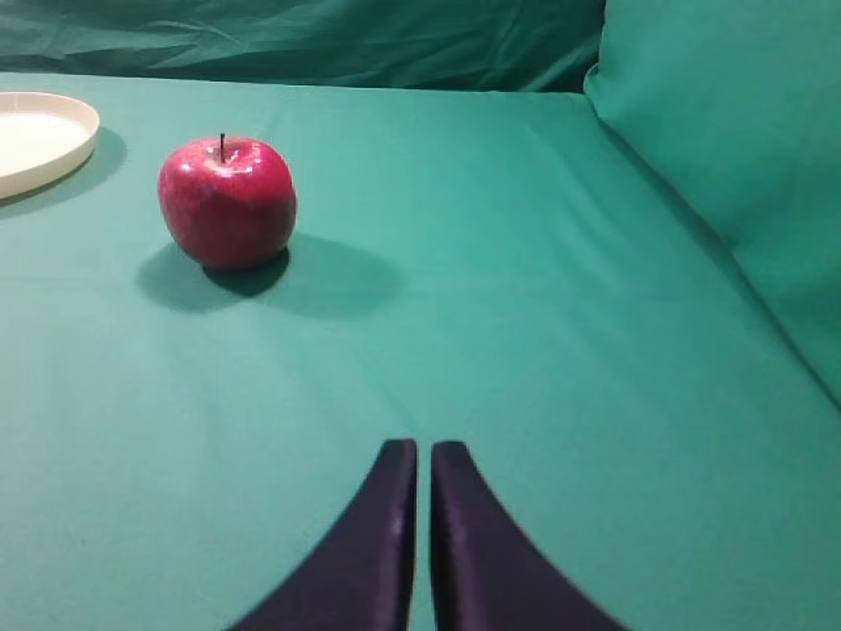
width of the apple near x=226, y=201:
7 centimeters
the apple near x=226, y=201 depth from viewpoint:
35 centimeters
